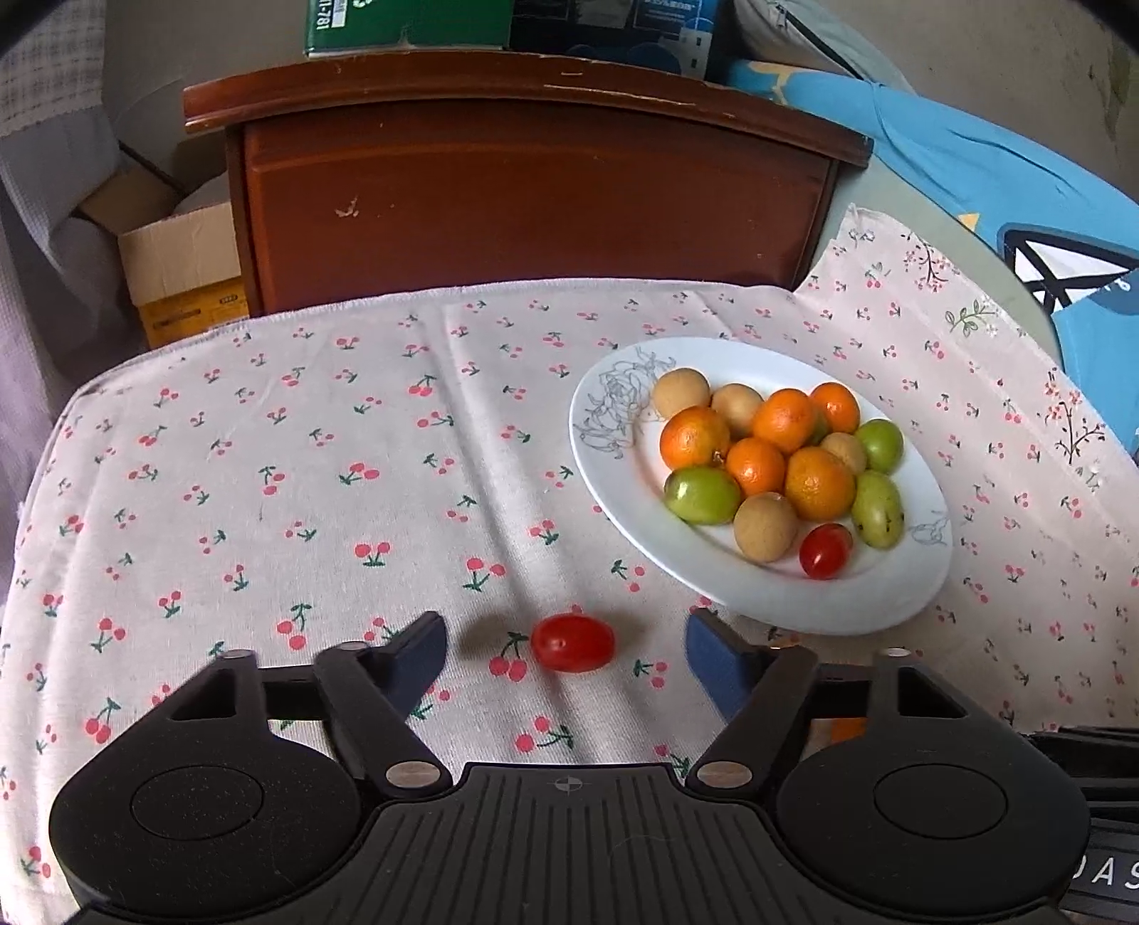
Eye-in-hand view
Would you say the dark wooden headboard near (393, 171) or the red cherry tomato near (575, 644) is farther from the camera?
dark wooden headboard
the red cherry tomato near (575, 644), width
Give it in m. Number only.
0.019
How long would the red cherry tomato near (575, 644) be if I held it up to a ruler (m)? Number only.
0.028
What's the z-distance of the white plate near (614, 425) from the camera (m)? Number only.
0.246
